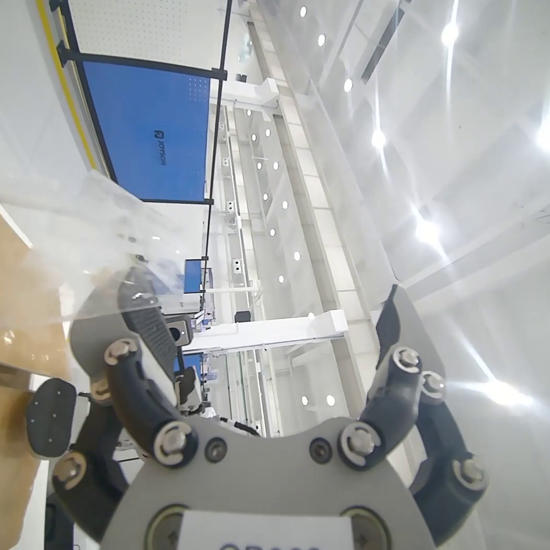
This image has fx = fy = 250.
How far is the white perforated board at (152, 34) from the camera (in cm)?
169.3
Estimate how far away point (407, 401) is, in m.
0.07
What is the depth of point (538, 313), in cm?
256.1
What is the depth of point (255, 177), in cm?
685.1
